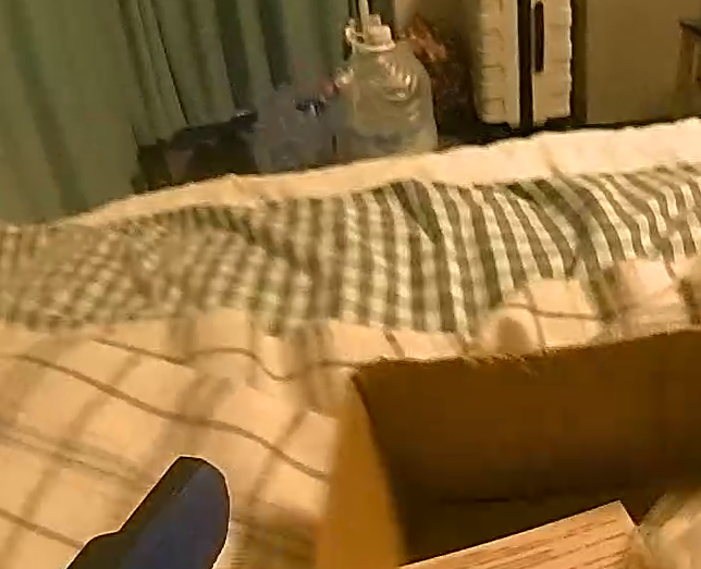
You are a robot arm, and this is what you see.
Input: Is point x=73, y=231 nearer to the point the photo was taken from than point x=60, y=58?
Output: Yes.
Input: Checking: how far is point x=44, y=428 from my camera right now? Measure in m. Reply in plain English.
Output: Estimated at 0.319 m.
Input: Checking: how far is point x=17, y=553 from my camera right now? Measure in m. Reply in plain English.
Output: The depth is 0.259 m.
Input: So is point x=51, y=214 further from the camera than 2.5 m, would you say?
Output: No.
Input: Any idea how far point x=580, y=47 is from point x=51, y=214? Measure in m. Reply in plain English.
Output: I'd say 1.538 m.
Input: Would you say point x=580, y=47 or point x=379, y=252 is farther from the camera? Reply in plain English.
Output: The more distant is point x=580, y=47.
